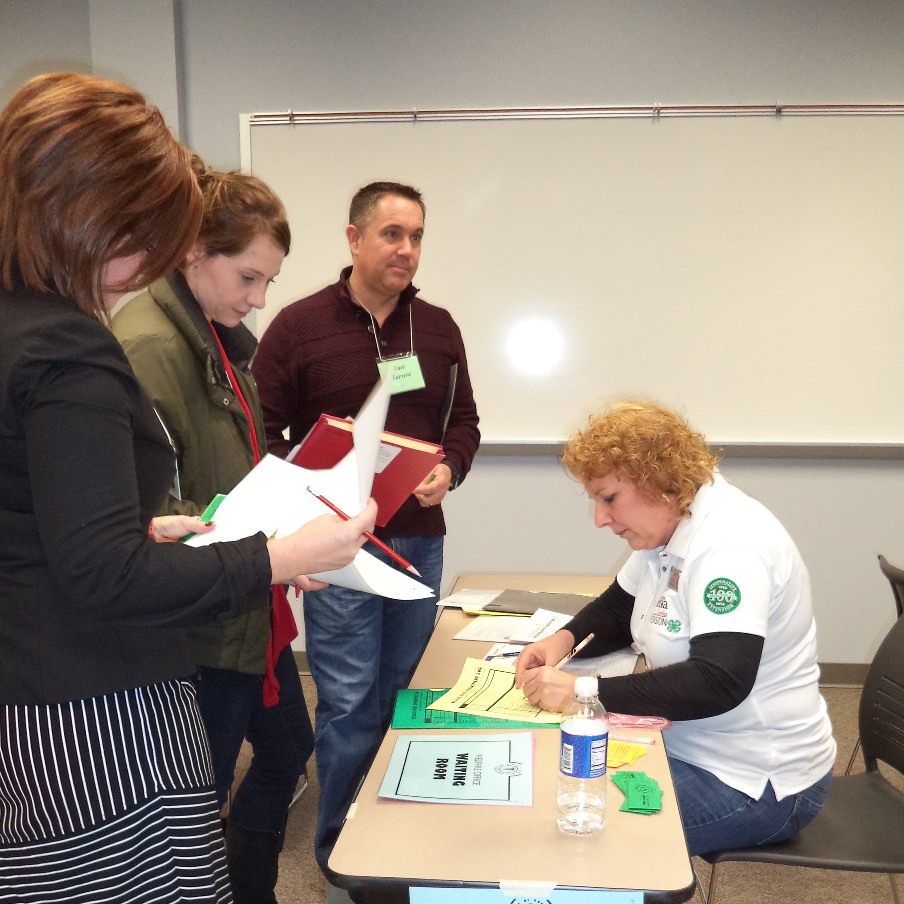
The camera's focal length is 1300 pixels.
1. Tell me the width of the plastic water bottle in the real world. Report lengths in metres. Leave out the unit.
0.06
2. To pick up the white paper near <295, 507>, how wide is it across (metres)? Leave out the unit.
0.20
3. Please, the length of the plastic water bottle (metres)? Leave out the unit.
0.20
